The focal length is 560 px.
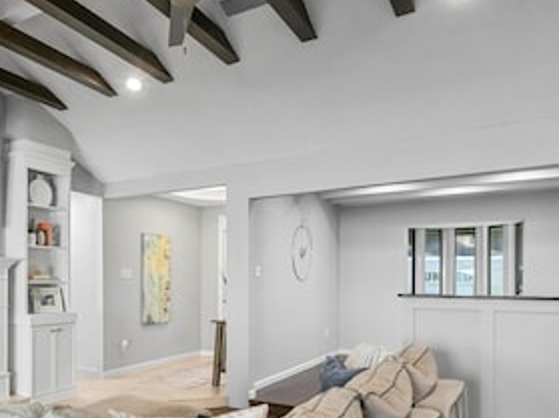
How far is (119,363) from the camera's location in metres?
6.61

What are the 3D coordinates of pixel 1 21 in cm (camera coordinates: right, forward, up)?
(-183, 358, 124)

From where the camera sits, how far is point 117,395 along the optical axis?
5.49 m

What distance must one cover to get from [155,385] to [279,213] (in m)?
2.36

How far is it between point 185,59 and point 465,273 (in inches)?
199

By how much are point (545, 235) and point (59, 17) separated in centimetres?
625

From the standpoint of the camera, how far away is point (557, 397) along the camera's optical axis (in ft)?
13.8

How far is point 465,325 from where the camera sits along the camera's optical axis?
455 cm

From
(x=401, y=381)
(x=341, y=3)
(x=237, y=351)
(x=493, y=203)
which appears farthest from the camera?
(x=493, y=203)

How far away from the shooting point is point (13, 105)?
16.0 ft

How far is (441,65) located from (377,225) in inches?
163

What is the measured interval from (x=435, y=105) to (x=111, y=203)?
3.79 m

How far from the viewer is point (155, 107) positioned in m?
4.99

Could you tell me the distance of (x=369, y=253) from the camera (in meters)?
8.23

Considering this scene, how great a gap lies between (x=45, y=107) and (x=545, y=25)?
3895mm

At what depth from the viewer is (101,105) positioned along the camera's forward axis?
503 centimetres

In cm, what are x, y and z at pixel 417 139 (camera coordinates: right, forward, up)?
(98, 476, 50)

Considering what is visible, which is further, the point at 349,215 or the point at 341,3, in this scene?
the point at 349,215

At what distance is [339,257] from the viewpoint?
8.39 m

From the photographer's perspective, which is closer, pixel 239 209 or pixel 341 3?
pixel 341 3

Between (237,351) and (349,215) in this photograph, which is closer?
(237,351)

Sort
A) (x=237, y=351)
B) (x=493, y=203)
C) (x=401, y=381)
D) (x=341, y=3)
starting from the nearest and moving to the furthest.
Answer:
(x=401, y=381)
(x=341, y=3)
(x=237, y=351)
(x=493, y=203)

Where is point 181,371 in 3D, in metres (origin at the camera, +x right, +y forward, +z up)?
(-1.26, 6.94, -2.08)
